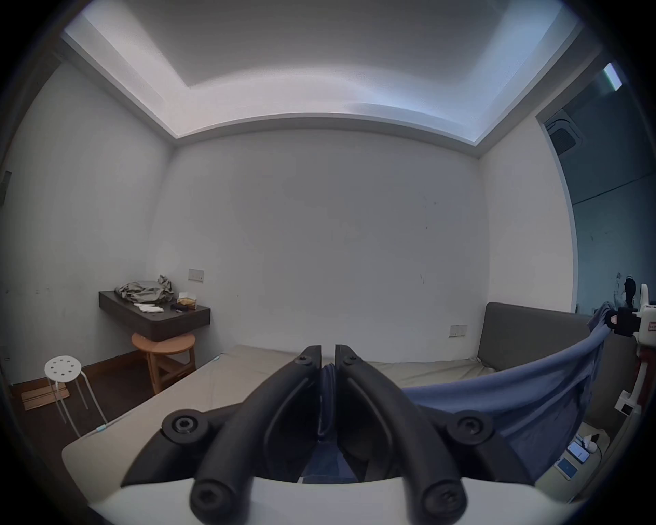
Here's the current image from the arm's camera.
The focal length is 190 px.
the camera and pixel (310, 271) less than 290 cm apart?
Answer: Yes
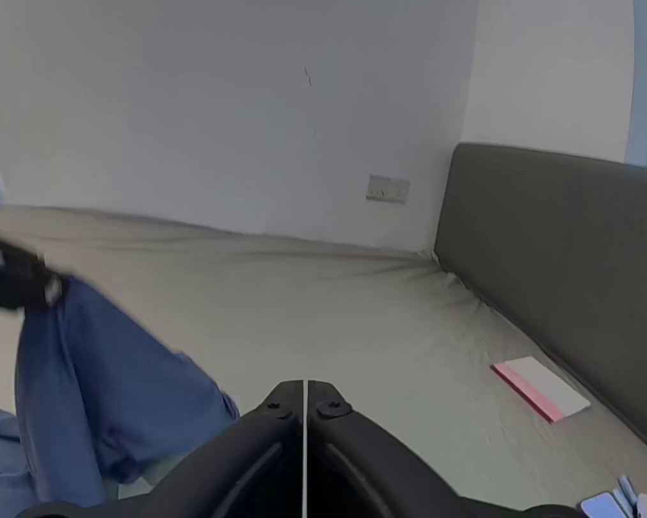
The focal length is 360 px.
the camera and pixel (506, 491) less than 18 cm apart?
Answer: No
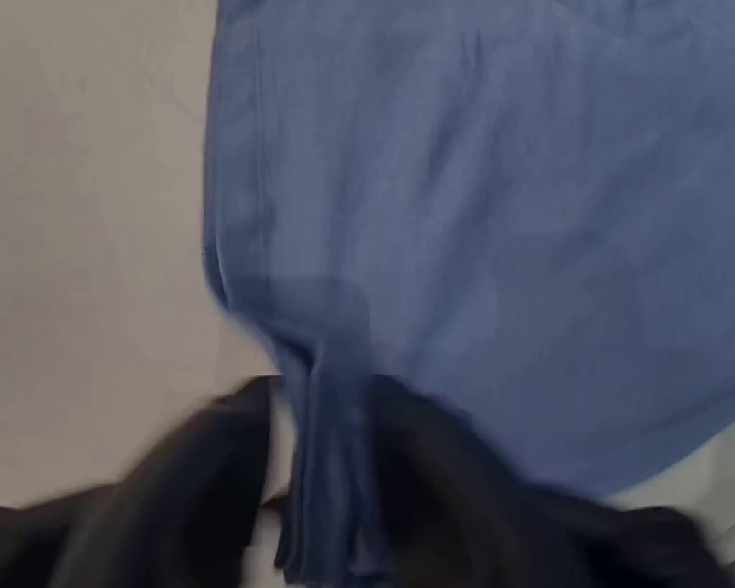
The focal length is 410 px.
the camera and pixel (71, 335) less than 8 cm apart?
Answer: No
